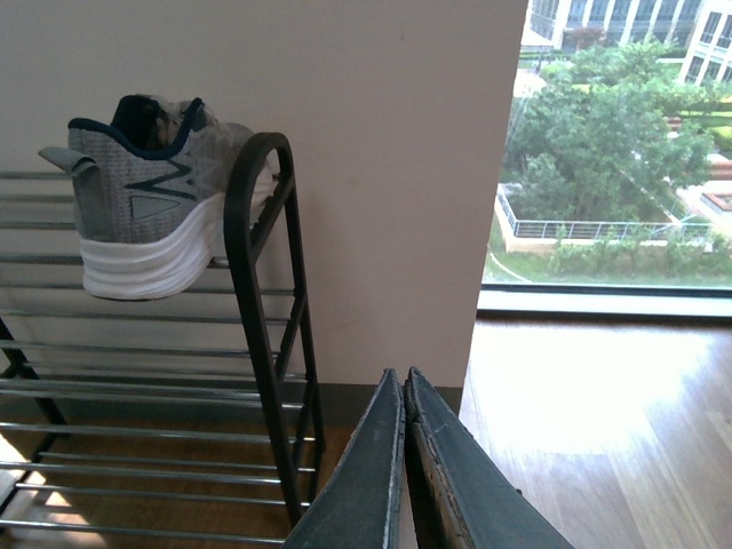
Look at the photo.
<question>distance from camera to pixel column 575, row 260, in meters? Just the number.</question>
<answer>1.091</answer>
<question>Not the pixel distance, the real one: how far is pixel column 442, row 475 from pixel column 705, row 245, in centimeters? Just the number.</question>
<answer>126.2</answer>
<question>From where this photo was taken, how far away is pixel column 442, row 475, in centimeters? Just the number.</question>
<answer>6.8</answer>
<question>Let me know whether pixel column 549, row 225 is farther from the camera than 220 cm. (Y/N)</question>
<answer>N</answer>
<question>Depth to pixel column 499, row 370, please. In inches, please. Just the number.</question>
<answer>36.9</answer>
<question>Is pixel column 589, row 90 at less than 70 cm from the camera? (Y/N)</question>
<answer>N</answer>
